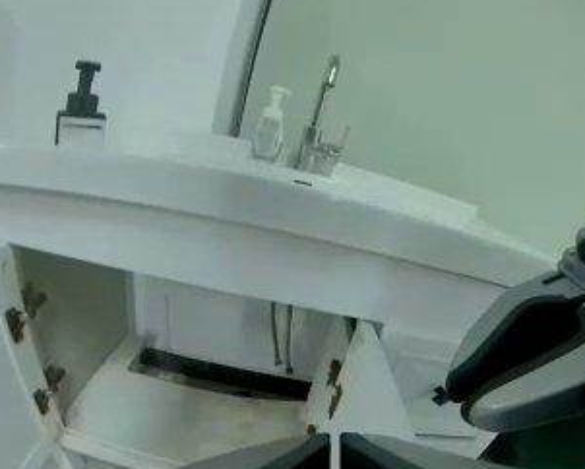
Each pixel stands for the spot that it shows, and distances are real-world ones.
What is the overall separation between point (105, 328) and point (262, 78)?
86.9 centimetres

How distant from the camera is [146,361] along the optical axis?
101.3 cm

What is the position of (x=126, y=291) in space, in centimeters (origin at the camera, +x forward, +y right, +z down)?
(85.5, -51.7, 15.9)

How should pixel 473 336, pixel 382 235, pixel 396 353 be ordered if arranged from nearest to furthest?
pixel 473 336 < pixel 382 235 < pixel 396 353

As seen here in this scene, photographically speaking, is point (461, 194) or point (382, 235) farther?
point (461, 194)

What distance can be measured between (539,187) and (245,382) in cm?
136.9

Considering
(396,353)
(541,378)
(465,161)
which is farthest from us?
(465,161)

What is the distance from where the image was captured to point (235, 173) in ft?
1.01

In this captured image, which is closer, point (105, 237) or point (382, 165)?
point (105, 237)

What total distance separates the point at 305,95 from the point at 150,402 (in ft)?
3.23

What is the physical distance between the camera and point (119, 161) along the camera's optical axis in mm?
303

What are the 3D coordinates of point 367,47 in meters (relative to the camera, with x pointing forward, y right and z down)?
(0.874, 0.217, -0.606)

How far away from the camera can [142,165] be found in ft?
1.00

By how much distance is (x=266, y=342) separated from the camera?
38.12 inches

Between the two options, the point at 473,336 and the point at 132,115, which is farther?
the point at 132,115

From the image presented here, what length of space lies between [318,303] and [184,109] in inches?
27.17

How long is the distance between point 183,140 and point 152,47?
0.29 metres

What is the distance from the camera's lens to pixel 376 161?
96.1 cm

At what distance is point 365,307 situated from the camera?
356mm

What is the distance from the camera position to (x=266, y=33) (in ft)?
2.89

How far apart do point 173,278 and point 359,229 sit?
0.24 m

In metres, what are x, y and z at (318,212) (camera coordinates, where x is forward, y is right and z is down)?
(0.312, 0.027, -0.024)

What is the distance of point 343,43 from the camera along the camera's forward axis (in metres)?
0.88
